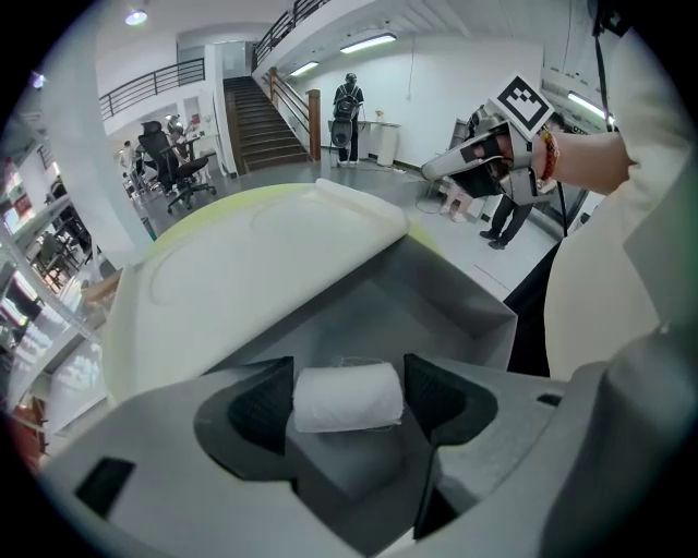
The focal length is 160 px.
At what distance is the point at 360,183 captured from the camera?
181.1cm

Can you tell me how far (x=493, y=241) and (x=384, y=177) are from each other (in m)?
1.671

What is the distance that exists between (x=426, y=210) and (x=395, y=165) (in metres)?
1.343

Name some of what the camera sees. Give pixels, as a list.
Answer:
- small white roll [347,400]
- staircase [256,125]
- open box [458,311]

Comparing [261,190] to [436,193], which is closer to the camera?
[261,190]

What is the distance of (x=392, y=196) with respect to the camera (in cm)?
188.5

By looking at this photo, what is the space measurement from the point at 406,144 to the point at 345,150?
1.099m

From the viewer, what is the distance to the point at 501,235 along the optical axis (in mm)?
1625

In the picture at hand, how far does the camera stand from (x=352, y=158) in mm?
2563

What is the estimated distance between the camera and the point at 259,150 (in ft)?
7.526

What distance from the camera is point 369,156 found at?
3.078 m

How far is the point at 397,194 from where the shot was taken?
1930 mm

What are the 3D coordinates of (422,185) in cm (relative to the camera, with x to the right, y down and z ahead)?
(104.5, -132.7, 216.3)

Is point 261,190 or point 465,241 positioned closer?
point 261,190

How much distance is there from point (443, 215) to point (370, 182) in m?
1.099

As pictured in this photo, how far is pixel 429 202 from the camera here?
2.298 m

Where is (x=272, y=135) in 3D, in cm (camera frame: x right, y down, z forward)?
(-157.1, -274.9, 247.5)

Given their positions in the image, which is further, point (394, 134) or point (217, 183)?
point (394, 134)
